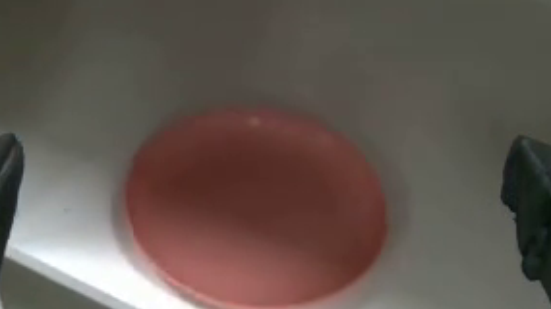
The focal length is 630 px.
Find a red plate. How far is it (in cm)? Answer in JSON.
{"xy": [254, 199], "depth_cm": 37.1}
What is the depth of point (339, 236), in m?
0.355
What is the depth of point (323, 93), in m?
0.439
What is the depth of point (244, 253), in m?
0.348
